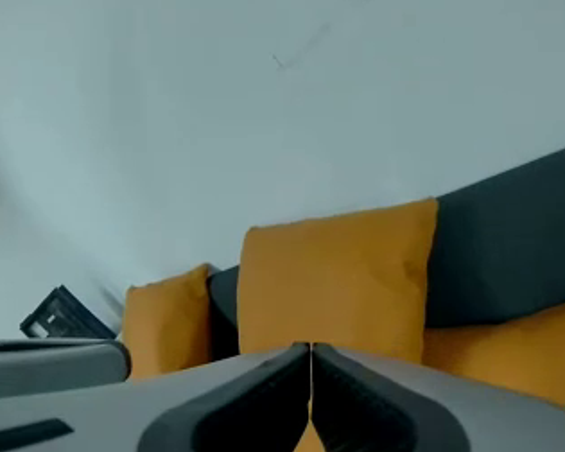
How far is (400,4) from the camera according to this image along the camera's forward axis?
24.0cm

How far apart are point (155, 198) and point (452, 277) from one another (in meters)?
0.711

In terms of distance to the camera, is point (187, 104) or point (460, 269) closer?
point (460, 269)

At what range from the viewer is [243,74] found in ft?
1.255

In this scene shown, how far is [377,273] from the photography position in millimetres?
316

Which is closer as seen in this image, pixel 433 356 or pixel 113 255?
pixel 433 356

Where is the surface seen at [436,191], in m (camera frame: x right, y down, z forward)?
(0.232, -0.051, 0.367)

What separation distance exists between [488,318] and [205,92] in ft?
1.918

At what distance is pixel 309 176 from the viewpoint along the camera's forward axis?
1.490 feet

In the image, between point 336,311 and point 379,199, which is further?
point 379,199

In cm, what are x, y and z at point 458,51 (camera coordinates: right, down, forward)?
(20.5, -20.6, 24.4)

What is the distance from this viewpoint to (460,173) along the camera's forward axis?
13.18 inches

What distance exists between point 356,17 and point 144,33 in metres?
0.375

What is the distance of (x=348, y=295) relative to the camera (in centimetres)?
33.8

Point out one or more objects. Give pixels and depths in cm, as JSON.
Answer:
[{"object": "large orange pillow", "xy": [343, 282], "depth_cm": 34.9}]

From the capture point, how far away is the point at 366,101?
1.093ft

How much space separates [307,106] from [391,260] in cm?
24.8

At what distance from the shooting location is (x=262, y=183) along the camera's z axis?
0.510 m
